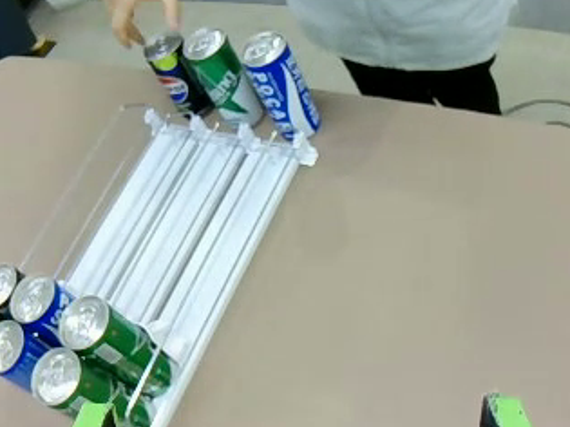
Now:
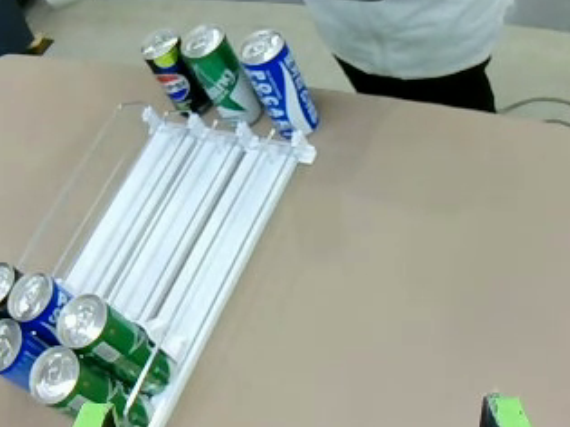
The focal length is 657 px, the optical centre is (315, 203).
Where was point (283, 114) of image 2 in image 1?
[284, 116]
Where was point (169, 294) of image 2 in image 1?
[170, 295]
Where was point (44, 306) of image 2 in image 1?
[46, 308]
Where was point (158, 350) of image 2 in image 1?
[160, 351]
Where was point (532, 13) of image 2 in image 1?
[535, 14]
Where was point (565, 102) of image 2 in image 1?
[567, 103]
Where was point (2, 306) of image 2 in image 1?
[4, 308]
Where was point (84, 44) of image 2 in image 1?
[86, 46]
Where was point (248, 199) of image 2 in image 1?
[250, 201]
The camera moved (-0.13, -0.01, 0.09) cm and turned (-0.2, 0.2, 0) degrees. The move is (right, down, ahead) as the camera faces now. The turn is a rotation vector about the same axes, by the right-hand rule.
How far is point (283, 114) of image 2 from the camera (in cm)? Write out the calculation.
Match in image 1: (284, 116)
Lens distortion: small
Without the rotation = (284, 116) rotated by (0.2, -0.2, 0) degrees = (282, 114)
Parallax in x = 282 - 283 = -1 px, too small to triangulate
Depth ≈ 73.1 cm
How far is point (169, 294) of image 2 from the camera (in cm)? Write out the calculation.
Match in image 1: (170, 295)
Lens distortion: small
Without the rotation = (170, 295) rotated by (0.2, -0.2, 0) degrees = (168, 293)
Parallax in x = 168 - 169 = -1 px, too small to triangulate
Depth ≈ 69.0 cm
